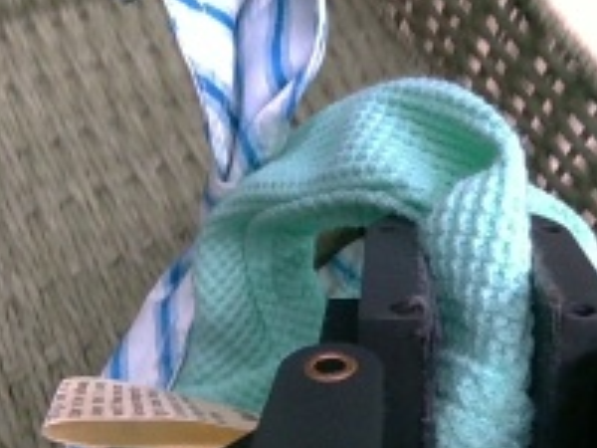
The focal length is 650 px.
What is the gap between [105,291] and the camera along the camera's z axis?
0.21 m

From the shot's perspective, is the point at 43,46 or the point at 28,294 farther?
the point at 43,46

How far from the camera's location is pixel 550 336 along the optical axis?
7.5 centimetres

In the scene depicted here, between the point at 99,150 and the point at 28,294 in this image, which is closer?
the point at 28,294

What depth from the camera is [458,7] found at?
22.2 cm

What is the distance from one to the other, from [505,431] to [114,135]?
0.19 m

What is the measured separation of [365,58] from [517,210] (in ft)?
0.60

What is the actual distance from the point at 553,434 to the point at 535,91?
0.15 metres

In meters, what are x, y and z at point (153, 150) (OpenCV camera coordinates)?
(-0.048, -0.025, 0.234)

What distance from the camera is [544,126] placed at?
20.4 centimetres

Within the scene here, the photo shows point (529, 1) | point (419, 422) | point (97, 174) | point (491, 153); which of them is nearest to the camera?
point (419, 422)

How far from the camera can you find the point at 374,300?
0.262 feet

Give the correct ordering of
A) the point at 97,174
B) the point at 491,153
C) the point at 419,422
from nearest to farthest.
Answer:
the point at 419,422 → the point at 491,153 → the point at 97,174

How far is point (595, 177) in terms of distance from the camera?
0.630ft

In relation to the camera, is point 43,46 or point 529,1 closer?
point 529,1

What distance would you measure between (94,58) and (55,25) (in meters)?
0.02

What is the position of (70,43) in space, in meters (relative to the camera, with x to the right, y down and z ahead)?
(-0.083, -0.067, 0.255)

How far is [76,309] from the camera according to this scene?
0.20 metres

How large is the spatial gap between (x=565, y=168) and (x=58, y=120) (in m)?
0.17

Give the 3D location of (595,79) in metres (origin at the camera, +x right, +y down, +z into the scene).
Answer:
(0.086, -0.042, 0.176)

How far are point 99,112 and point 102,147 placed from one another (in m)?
0.02

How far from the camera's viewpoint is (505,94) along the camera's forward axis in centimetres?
21.6

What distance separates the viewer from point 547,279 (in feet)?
0.27
